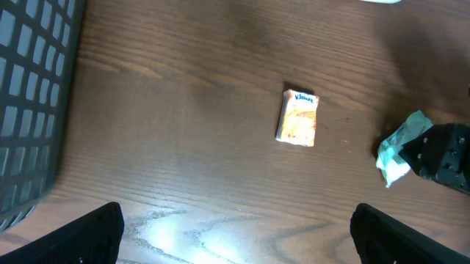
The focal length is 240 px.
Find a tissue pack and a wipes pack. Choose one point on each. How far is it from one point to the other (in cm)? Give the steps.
Tissue pack: at (298, 118), depth ≈ 33.3 cm
Wipes pack: at (391, 153), depth ≈ 35.6 cm
Difference in the image plane ≈ 15.5 cm
Depth difference = 35.6 − 33.3 = 2.3 cm
Straight-line distance = √(difference in the image plane² + depth difference²) = √(15.5² + 2.3²) = 15.7 cm
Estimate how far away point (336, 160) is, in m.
0.372
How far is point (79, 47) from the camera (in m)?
0.328
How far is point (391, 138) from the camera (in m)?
0.364
